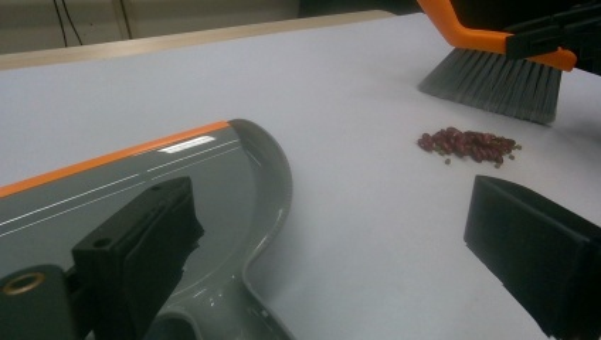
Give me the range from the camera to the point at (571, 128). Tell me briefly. Looking through the camera, the point at (571, 128) is about 34cm away.
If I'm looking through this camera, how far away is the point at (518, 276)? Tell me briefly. The point at (518, 276) is at a depth of 7cm.
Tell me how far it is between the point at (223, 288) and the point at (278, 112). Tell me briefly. The vector from the point at (223, 288) to the point at (278, 112) has a length of 18cm.
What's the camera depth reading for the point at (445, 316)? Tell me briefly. The distance between the lens and the point at (445, 316) is 17cm.
